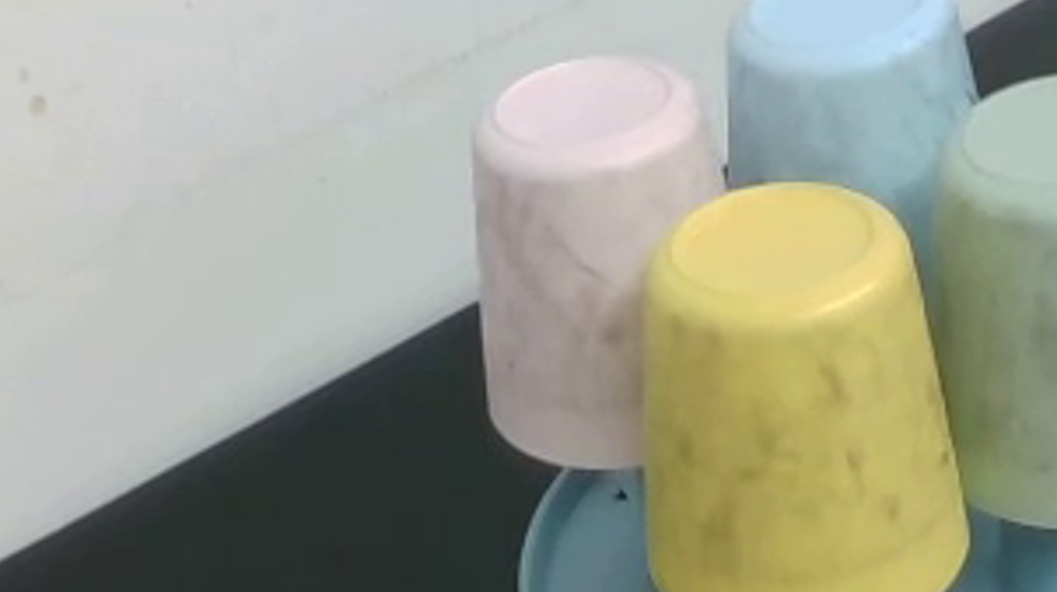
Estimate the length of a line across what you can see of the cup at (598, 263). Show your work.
Actual size ≈ 10.5 cm
Endpoints: (598, 57), (598, 467)
Size in the image = 467 − 57 = 410 px
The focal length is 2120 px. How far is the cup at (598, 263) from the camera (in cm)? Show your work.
Distance from the camera = focal length × actual size ÷ size in the image = 2120 × 10.5 ÷ 410 = 54.3 cm
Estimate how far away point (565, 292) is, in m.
0.53
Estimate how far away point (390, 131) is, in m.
0.68
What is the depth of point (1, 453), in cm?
64.5
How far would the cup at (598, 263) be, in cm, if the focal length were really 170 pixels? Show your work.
Distance from the camera = focal length × actual size ÷ size in the image = 170 × 10.5 ÷ 410 = 4.4 cm
